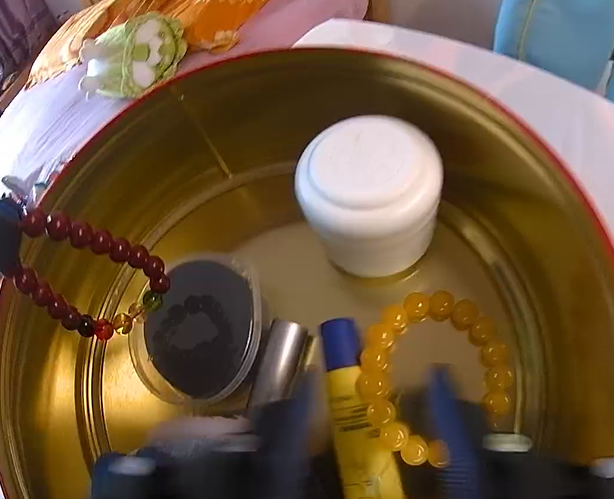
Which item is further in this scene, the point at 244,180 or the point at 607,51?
the point at 607,51

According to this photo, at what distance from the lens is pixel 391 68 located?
0.436 feet

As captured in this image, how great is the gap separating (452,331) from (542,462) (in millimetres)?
97

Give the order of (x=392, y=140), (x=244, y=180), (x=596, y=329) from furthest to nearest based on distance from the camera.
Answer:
(x=244, y=180) → (x=392, y=140) → (x=596, y=329)

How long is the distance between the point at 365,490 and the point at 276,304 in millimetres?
99

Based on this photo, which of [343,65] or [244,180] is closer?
[343,65]

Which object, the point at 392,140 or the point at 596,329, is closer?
the point at 596,329

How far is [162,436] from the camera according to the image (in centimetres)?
12.3

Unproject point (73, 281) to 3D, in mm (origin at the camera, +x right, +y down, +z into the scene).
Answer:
(-143, 15, 185)

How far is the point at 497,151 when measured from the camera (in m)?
0.115

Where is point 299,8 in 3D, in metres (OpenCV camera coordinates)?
(-0.047, -0.572, 0.721)

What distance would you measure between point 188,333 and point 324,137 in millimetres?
109

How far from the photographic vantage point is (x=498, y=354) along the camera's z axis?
0.139m

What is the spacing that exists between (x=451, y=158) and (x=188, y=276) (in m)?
0.136

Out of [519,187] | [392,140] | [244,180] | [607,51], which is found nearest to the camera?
[519,187]

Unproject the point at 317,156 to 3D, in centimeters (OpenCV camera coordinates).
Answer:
(0.3, -3.7, 14.0)

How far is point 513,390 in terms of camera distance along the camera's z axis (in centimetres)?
13.1

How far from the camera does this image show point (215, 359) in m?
0.156

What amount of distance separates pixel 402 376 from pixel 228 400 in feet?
0.268

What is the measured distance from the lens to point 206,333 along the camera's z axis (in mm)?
163

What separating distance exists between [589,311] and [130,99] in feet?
3.067

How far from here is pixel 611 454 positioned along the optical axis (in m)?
0.059

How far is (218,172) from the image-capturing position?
0.717 feet
